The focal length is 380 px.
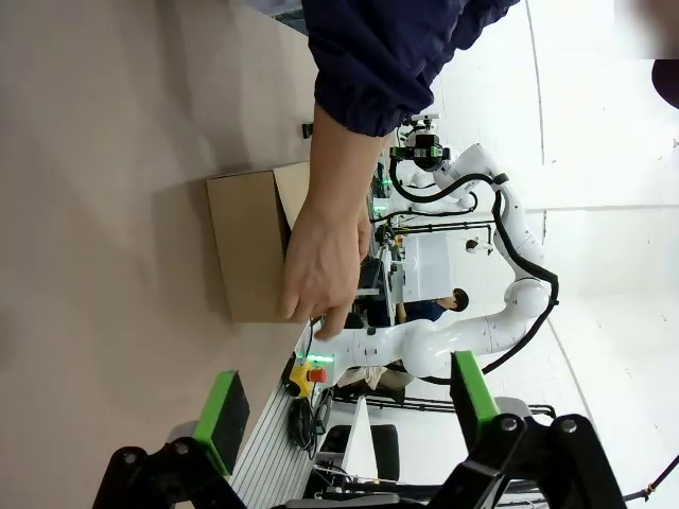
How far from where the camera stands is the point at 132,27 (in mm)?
275

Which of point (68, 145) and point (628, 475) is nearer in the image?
point (68, 145)

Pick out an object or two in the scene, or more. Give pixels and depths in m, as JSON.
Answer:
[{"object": "box", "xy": [248, 249], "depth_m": 0.431}]

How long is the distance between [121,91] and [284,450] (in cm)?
89.7

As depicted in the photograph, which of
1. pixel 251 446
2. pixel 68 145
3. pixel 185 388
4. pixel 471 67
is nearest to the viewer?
pixel 68 145

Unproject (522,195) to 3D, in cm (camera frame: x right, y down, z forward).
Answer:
(199.7, -71.0, 385.4)

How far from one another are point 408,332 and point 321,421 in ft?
1.31

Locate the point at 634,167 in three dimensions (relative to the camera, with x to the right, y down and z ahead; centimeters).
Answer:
(332.5, -105.4, 334.3)

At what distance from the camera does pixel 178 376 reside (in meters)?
0.35

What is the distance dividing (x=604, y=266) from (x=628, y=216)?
67.3 cm

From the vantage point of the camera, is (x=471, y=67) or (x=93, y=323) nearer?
(x=93, y=323)

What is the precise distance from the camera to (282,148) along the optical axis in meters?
0.66

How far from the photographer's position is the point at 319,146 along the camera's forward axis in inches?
14.11

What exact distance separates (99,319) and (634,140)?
4.79 metres

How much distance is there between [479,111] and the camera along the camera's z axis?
3655 mm

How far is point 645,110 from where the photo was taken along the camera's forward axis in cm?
308.8

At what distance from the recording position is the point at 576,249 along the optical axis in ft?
12.72

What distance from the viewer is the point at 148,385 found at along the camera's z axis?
302mm
